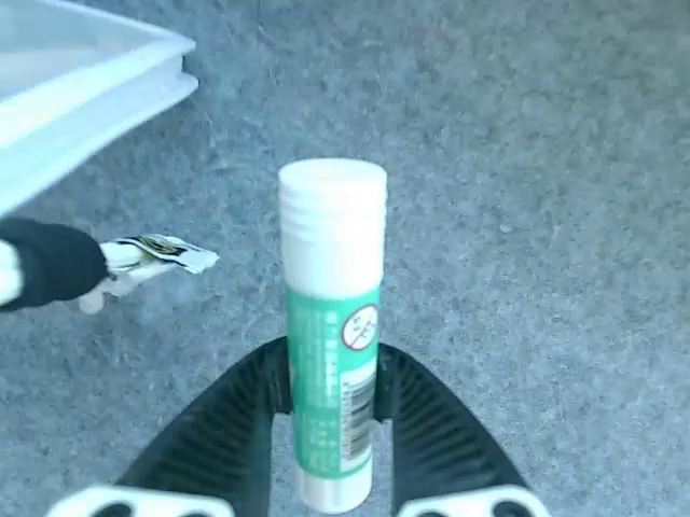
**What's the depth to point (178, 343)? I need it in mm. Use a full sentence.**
The camera depth at point (178, 343) is 257 mm.

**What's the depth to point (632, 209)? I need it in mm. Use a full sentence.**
The camera depth at point (632, 209) is 262 mm.

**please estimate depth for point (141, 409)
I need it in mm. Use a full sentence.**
The camera depth at point (141, 409) is 259 mm.

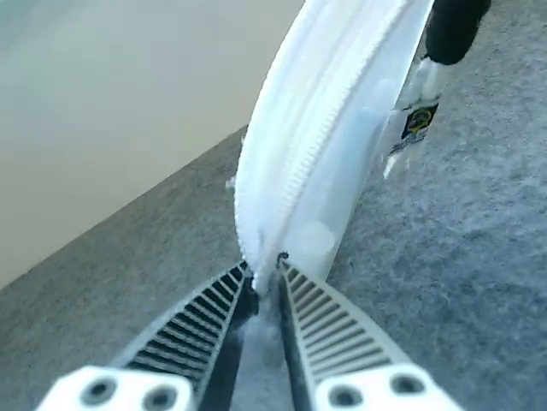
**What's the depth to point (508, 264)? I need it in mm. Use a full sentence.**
The camera depth at point (508, 264) is 216 mm.

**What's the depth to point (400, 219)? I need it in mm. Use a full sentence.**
The camera depth at point (400, 219) is 268 mm.

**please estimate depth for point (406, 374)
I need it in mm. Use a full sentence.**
The camera depth at point (406, 374) is 75 mm.

